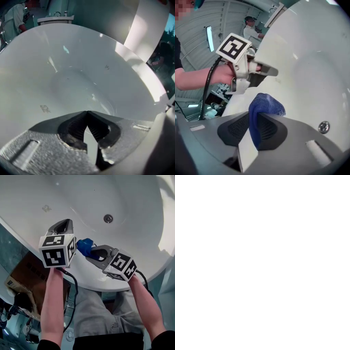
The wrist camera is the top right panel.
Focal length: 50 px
6 cm — is pixel (232,72) closer than that to the camera? True or false? Answer: False
Distance of the blue cloth at pixel (263,106) from the lens? Answer: Roughly 10.5 cm
i need the depth for pixel (240,92) Answer: Roughly 14.4 cm
what depth is pixel (239,71) at Answer: Roughly 11.7 cm
the depth at pixel (251,86)? Answer: Roughly 19.7 cm
Next, the distance between pixel (276,70) and the blue cloth at pixel (263,106). Answer: Roughly 12.6 cm
Say the depth of pixel (253,65). Answer: Roughly 13.4 cm
